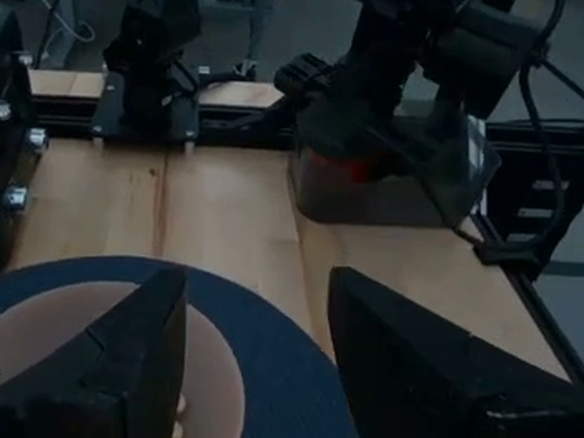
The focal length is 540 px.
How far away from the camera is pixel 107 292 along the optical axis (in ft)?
1.19

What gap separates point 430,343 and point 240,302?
0.39m

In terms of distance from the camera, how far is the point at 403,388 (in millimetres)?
78

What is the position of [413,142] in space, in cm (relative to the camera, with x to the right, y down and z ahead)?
(10.7, -6.9, 50.2)

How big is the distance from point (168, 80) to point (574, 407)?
1.955 ft

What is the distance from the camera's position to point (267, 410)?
0.38m

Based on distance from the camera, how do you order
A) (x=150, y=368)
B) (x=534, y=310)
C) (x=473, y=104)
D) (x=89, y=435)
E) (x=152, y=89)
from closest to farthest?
(x=89, y=435) → (x=150, y=368) → (x=473, y=104) → (x=534, y=310) → (x=152, y=89)

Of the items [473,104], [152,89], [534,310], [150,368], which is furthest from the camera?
[152,89]

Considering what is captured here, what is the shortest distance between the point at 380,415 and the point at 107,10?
3.38m

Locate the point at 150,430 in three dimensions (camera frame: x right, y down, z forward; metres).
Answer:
(-0.019, 0.029, 0.072)

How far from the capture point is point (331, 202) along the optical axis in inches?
21.69

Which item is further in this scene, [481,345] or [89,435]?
[481,345]

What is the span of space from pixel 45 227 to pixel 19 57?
16.4 centimetres

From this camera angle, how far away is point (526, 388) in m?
0.07

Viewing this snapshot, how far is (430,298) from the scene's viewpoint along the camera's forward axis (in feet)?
1.65

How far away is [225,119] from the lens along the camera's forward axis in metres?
0.67

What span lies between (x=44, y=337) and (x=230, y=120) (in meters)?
0.38

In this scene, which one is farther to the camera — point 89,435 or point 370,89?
point 370,89

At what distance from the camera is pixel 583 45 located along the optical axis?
3685 mm

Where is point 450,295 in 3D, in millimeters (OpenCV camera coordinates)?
(140, 68, 511)

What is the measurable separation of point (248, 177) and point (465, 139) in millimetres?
237

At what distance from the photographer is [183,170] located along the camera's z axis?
0.59m
